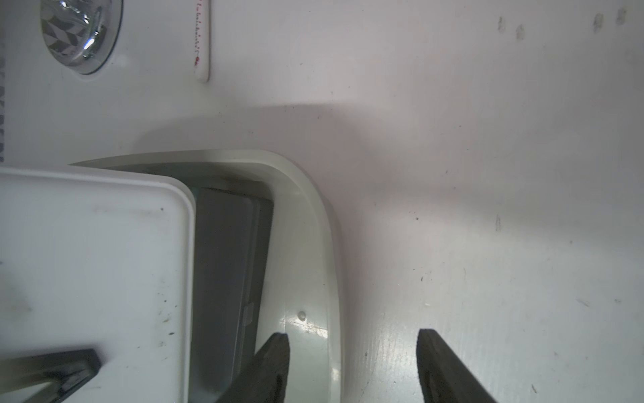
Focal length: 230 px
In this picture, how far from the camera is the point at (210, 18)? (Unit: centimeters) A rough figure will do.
Roughly 24 centimeters from the viewpoint.

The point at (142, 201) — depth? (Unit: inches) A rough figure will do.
Looks like 5 inches.

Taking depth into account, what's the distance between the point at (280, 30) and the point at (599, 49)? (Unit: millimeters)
About 230 millimeters apart.

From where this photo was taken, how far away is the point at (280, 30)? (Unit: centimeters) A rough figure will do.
Maybe 21 centimeters.

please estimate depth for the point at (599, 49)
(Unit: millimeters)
The point at (599, 49) sits about 136 millimeters away.

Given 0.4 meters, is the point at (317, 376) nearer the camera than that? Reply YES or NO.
YES

